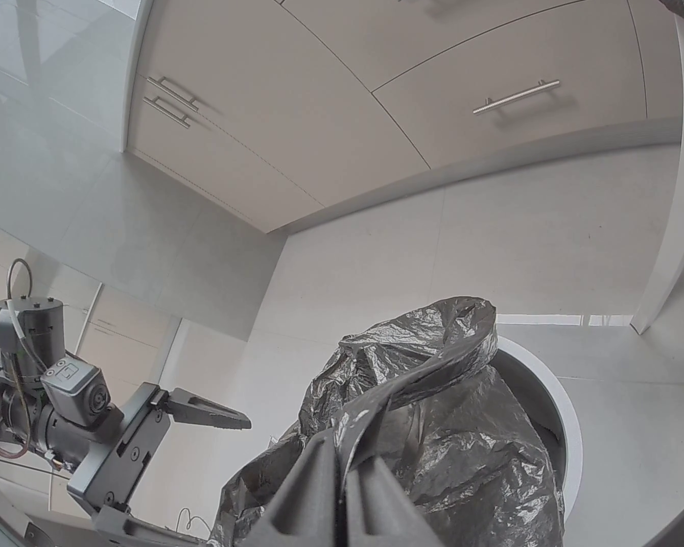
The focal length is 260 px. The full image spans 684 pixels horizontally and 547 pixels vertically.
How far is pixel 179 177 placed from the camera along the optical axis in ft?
2.813

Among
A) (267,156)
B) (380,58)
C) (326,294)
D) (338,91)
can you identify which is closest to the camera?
(380,58)

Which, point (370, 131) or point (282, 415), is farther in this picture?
point (282, 415)

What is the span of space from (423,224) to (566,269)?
0.355 meters

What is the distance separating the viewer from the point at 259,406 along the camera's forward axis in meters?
0.799

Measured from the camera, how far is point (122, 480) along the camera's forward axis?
4.43 inches

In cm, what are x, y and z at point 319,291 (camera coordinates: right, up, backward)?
(-7.2, -5.8, -85.3)

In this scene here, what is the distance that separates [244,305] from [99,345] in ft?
5.246

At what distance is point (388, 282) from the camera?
660mm

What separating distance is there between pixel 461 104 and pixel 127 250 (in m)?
1.009

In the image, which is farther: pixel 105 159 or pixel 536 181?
pixel 105 159

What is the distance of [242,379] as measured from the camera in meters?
0.945

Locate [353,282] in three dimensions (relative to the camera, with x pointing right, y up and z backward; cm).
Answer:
(3.4, -2.5, -75.8)

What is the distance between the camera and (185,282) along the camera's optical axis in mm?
879

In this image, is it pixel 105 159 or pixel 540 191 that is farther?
pixel 105 159

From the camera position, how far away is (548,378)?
167 mm

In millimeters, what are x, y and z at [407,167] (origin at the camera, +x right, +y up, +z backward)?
(152, 246, -588)

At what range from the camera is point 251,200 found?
35.61 inches

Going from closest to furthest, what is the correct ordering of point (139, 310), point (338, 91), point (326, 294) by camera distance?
point (338, 91)
point (326, 294)
point (139, 310)

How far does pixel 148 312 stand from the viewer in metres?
1.840

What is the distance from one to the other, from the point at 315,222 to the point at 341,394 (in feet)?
2.866

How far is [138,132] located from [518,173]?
41.60 inches

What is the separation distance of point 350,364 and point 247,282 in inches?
35.32
